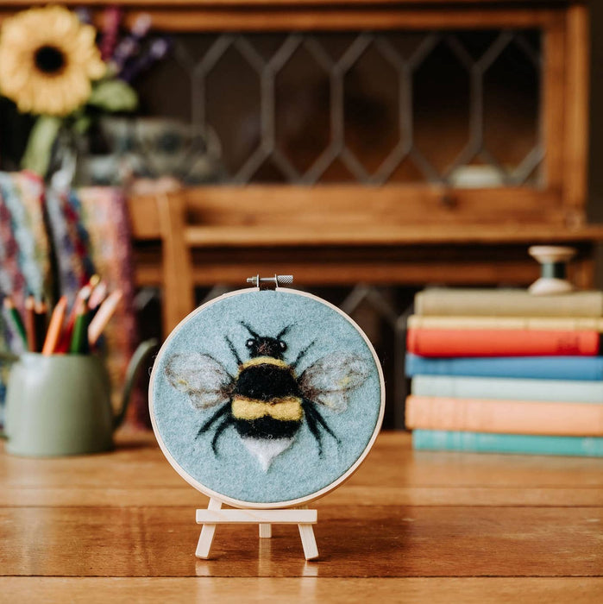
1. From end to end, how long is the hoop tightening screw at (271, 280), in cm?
3.1
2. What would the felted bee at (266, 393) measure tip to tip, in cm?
12.8
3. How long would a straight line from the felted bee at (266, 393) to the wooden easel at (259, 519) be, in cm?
8.2
